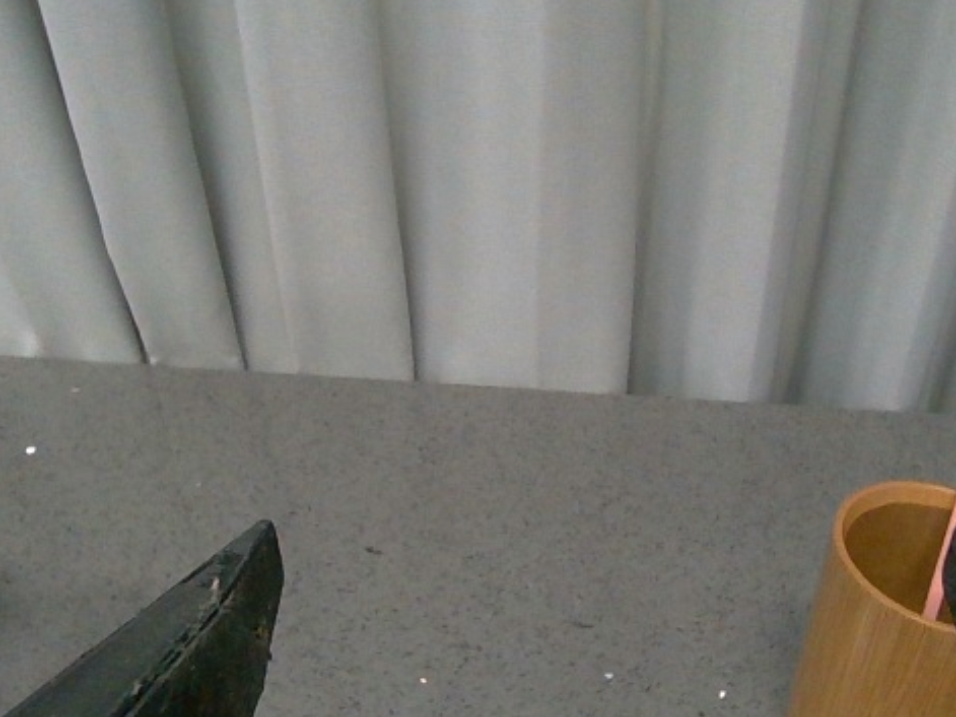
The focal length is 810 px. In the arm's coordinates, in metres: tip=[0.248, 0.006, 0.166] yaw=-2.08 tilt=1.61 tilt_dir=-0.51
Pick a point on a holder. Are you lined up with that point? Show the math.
Holder: at (896, 679)
Spot straight below the gripper: below the image
Error right in the image ≈ 0.121 m
Error up in the image ≈ 0.128 m
Image right, in the arm's axes = (cos(yaw), sin(yaw)) = (cos(-2.08), sin(-2.08)) = (-0.487, -0.873)
Image up, in the arm's axes = (-sin(yaw), cos(yaw)) = (0.873, -0.487)
Move = error right × image right + error up × image up = 0.121 × (-0.487, -0.873) + 0.128 × (0.873, -0.487) = (0.053, -0.168) m
Target = tip + move = (0.248, 0.006) + (0.053, -0.168) = (0.301, -0.162) m
Length of the move = √(0.053² + (-0.168)²) = 0.176 m
Lined up (within 0.02 m)? 0.176 ≥ 0.02, so no
